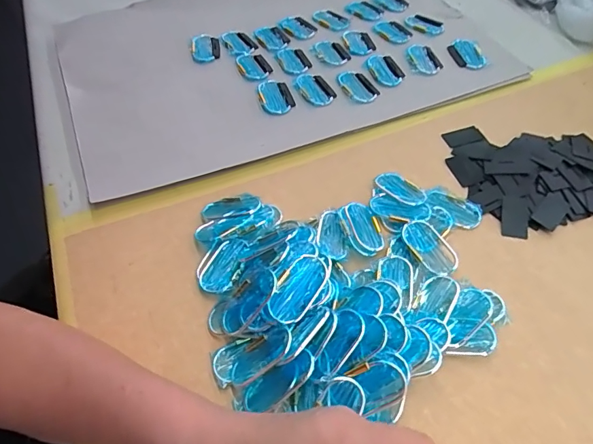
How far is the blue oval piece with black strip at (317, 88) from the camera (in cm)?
52.8
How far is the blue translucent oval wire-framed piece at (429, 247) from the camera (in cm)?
39.2
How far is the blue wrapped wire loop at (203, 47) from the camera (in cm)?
57.9
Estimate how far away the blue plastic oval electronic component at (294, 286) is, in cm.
33.5
